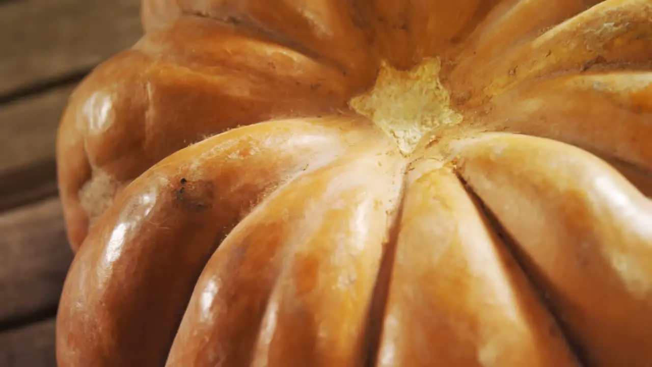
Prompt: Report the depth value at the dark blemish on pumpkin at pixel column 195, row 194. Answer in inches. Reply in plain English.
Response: It's 13.9 inches away.

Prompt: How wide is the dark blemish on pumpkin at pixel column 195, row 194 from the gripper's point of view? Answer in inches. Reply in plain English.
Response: Close to 0.6 inches.

